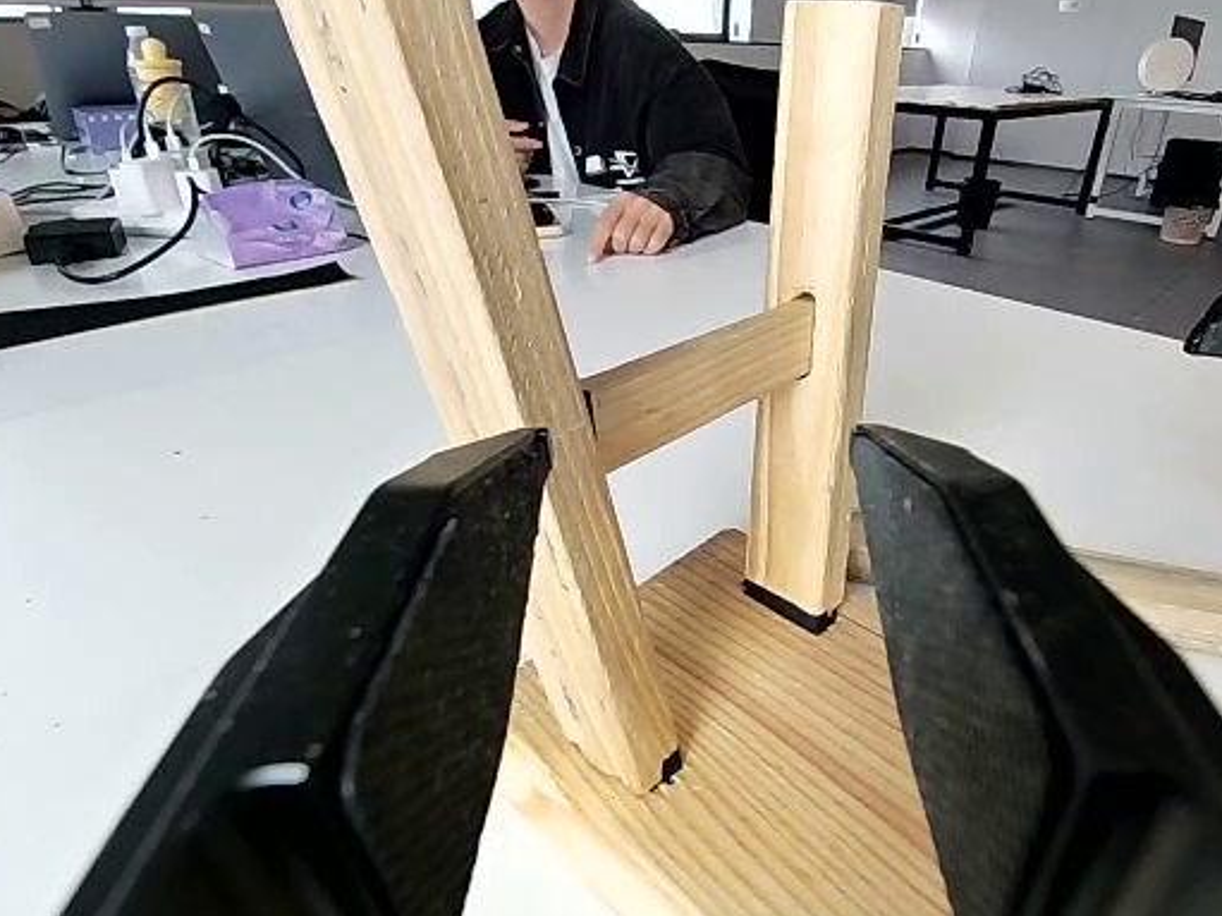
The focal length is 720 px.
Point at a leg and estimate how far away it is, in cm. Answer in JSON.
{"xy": [840, 41], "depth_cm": 19.7}
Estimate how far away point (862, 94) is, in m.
0.200
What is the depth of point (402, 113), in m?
0.124
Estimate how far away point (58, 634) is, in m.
0.273
